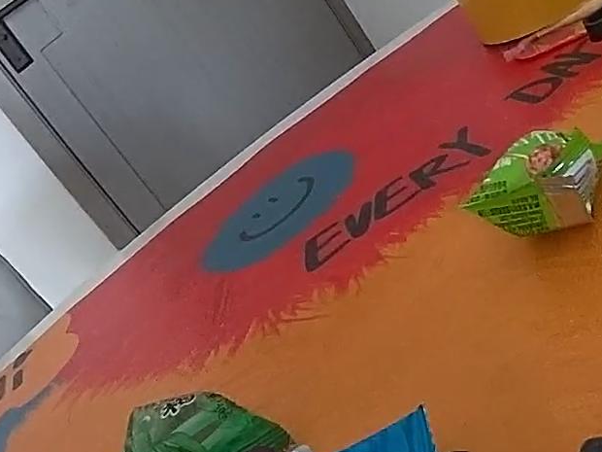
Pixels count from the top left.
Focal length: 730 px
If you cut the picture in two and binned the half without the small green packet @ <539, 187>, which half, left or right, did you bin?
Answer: Left.
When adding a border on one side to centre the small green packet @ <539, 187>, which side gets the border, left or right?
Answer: Right.
